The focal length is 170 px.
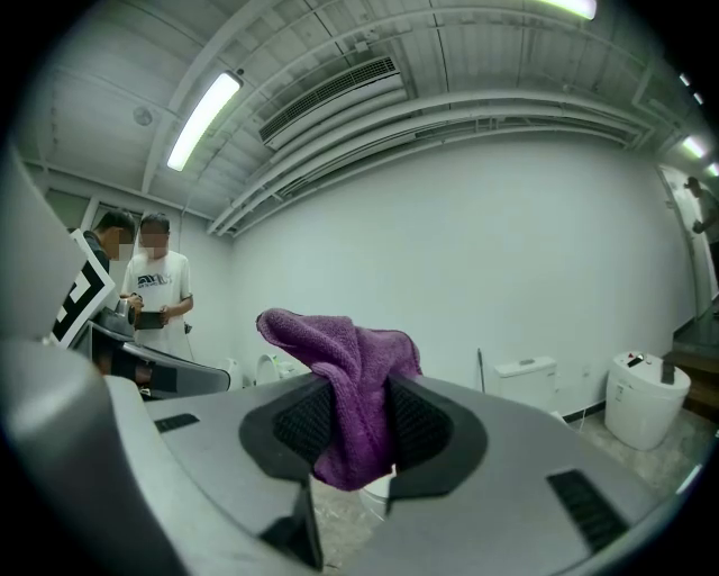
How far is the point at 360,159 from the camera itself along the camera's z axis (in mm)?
1517

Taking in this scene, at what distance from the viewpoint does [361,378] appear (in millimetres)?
100

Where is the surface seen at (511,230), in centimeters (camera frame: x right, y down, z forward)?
(114.1, -44.9, 99.8)

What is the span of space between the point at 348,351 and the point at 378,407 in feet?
0.140

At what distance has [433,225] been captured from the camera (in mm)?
1266

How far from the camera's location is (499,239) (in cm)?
103.9

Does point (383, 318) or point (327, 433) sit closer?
point (327, 433)

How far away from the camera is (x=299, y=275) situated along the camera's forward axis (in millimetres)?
1813

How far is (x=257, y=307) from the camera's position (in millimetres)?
2099

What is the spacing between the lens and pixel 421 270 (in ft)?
4.198

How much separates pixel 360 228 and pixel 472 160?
1.232 metres

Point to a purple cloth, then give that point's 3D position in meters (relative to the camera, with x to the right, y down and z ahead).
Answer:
(336, 353), at (-0.015, 0.040, 0.100)

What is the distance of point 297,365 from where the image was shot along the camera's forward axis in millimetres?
1720

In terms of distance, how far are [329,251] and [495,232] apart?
147.6 cm

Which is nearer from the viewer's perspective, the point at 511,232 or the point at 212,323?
the point at 511,232

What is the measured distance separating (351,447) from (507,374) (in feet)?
3.420

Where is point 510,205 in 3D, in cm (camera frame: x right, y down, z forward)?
(118.1, -66.4, 100.1)

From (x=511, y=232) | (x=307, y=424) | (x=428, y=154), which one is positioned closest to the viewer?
(x=307, y=424)
